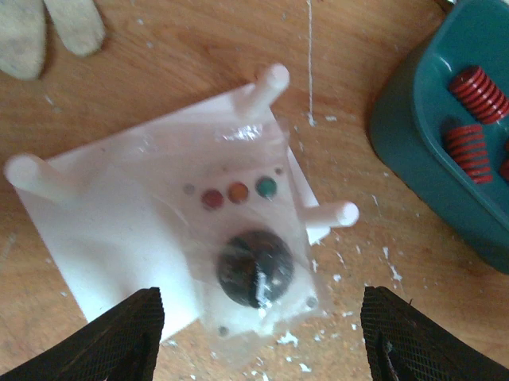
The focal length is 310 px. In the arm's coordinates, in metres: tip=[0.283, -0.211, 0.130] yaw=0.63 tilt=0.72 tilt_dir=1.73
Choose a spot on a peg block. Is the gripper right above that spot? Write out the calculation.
Peg block: pixel (120, 239)
Going straight down, the gripper lands at: (218, 284)
Offset right in the image: about -0.047 m
Offset up in the image: about 0.023 m
Image right, in the arm's axes = (cos(yaw), sin(yaw)) = (cos(0.63), sin(0.63)) = (0.808, 0.589)
Image up, in the arm's axes = (-sin(yaw), cos(yaw)) = (-0.589, 0.808)
Move = offset right * image right + offset up * image up = -0.047 * (0.808, 0.589) + 0.023 * (-0.589, 0.808) = (-0.052, -0.009) m
Target = tip + move = (0.283, -0.211) + (-0.052, -0.009) = (0.231, -0.220) m
Distance to move = sqrt((-0.052)^2 + (-0.009)^2) = 0.053 m
Lined up (within 0.02 m)? 0.053 >= 0.02, so no
